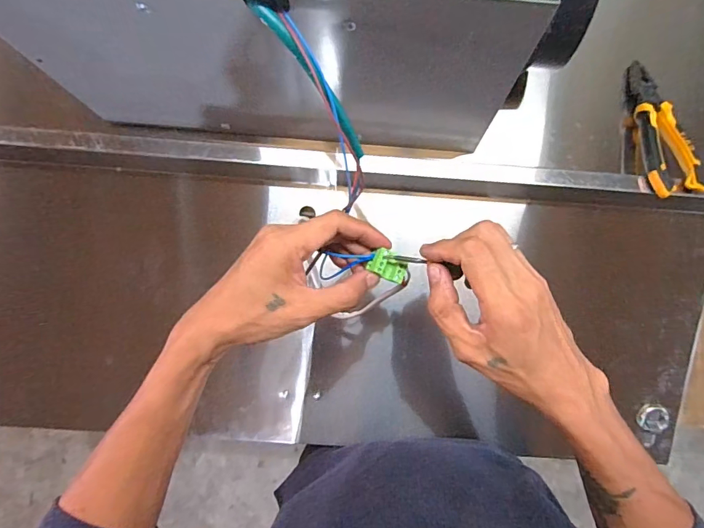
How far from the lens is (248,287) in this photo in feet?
1.019

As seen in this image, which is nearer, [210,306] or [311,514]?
[210,306]

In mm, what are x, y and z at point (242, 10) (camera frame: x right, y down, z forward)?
(-72, -171, 297)

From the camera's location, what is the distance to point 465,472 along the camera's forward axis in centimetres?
42.7

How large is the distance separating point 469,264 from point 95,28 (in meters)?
0.320

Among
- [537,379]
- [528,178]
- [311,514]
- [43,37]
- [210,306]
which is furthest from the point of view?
[528,178]

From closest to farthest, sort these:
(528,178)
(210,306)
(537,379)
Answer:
(537,379), (210,306), (528,178)

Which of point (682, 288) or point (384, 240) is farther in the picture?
point (682, 288)

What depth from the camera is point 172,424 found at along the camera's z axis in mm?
328

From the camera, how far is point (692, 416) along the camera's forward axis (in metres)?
0.654

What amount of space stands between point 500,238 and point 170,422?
0.273 metres

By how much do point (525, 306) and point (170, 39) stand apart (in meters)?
0.324

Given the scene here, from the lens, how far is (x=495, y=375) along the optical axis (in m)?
0.298

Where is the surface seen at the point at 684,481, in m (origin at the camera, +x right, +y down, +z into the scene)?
(1.053, 0.689, 1.267)

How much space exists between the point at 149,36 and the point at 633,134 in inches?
19.43

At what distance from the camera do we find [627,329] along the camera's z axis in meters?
0.524

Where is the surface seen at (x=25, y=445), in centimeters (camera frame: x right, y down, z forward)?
(-101.5, 57.1, 144.2)

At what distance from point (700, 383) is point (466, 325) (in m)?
0.618

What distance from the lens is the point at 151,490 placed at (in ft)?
1.089

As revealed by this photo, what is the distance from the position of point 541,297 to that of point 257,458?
4.282ft

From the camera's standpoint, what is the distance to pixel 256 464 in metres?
1.366

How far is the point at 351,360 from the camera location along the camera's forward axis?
74.8cm

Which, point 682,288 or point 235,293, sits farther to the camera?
point 682,288
